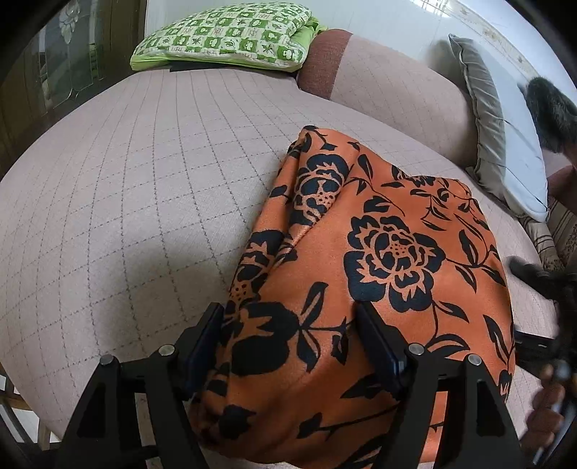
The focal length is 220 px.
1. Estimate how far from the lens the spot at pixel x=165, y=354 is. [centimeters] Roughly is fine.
7 centimeters.
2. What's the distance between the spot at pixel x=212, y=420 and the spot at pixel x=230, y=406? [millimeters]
15 millimeters.
